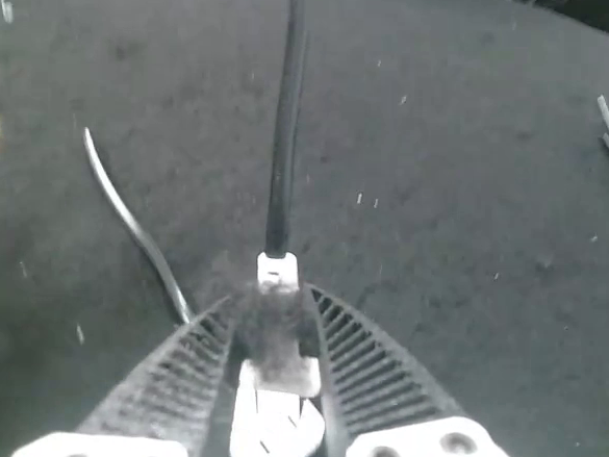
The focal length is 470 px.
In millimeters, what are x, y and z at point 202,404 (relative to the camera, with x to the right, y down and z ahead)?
(-18, 32, 86)

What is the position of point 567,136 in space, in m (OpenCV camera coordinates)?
(0.151, -0.053, 0.271)

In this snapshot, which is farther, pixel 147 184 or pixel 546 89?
pixel 546 89

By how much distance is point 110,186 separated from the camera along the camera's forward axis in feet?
0.725

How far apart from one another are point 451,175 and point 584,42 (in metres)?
0.175

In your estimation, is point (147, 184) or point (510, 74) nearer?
point (147, 184)

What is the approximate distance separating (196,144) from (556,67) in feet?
0.778

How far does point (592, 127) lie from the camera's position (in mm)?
277

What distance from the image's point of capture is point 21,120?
23.9 cm

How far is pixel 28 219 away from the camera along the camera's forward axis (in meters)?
0.209

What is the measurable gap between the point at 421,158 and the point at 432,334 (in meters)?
0.098

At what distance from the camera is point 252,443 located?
0.150 metres

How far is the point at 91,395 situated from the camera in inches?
6.82

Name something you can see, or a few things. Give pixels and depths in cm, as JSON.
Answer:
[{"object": "small white two-prong plug", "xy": [278, 371], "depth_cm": 12.3}]

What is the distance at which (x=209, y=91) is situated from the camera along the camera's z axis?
263mm

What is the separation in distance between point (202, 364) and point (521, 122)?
248mm

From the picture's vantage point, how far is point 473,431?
3.06 inches

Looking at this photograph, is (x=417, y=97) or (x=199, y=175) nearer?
(x=199, y=175)
